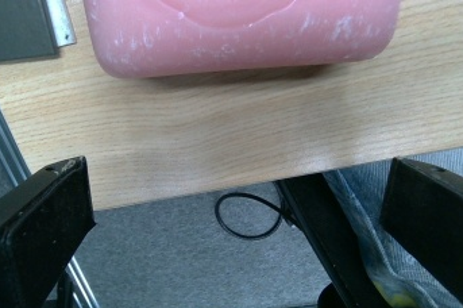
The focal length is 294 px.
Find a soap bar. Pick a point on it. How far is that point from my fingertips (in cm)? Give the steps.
Where the fingertips would meet: pixel (231, 167), depth ≈ 11.2 cm
Soap bar: pixel (243, 34), depth ≈ 6.9 cm
Forward = object depth - fingertip depth = 6.9 - 11.2 = -4.3 cm
Right of the fingertips ≈ -0.1 cm
Down from the fingertips ≈ -3.2 cm
Distance = sqrt(forward^2 + right^2 + down^2) = sqrt((-4.3)^2 + (-0.1)^2 + (-3.2)^2) = 5.4 cm
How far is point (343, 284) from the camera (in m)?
0.281
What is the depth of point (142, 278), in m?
0.928
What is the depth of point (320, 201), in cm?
27.8
